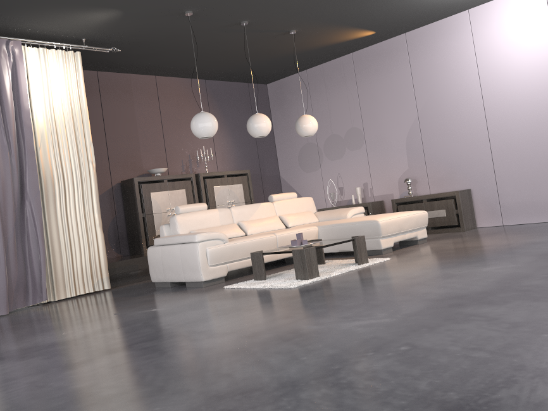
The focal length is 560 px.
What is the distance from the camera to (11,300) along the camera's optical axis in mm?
5692

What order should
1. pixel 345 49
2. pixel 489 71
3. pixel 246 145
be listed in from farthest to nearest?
pixel 246 145, pixel 345 49, pixel 489 71

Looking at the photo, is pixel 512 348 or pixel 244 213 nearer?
pixel 512 348

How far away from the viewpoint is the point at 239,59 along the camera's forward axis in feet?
27.9

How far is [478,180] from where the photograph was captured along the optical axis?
7831 mm

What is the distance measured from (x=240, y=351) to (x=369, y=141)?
22.0 ft

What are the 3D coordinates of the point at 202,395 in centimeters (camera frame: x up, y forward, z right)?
(-73, 217, -27)

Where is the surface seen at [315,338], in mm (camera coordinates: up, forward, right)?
(-661, 2826, 206)

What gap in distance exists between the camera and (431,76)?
8.15 meters

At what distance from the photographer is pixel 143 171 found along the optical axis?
8398 millimetres

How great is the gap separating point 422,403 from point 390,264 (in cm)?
355

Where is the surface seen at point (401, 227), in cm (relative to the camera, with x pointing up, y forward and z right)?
(-25, 643, 145)

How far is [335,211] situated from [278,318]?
4107mm

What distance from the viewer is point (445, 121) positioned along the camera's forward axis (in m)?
8.07

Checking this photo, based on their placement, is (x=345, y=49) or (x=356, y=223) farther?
(x=345, y=49)

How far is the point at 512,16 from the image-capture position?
727 cm

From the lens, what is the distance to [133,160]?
8.29 meters

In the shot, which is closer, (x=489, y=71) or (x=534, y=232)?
(x=534, y=232)

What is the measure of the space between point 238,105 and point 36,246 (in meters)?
4.96

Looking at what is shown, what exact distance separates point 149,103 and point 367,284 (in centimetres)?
548

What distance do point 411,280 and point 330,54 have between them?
18.4 ft

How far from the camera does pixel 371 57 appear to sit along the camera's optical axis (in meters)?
8.82

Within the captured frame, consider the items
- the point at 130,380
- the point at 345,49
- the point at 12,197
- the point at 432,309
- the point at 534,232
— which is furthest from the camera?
the point at 345,49
